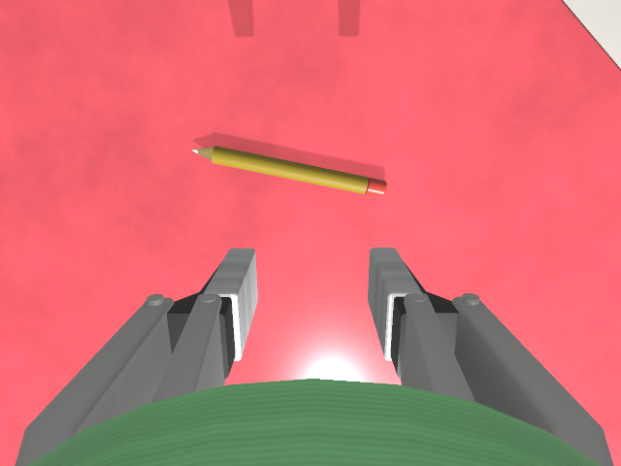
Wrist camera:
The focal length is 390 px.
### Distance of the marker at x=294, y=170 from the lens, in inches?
Approximately 9.8in

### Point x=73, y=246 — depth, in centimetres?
Approximately 27.6cm

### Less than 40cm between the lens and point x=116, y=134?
Yes

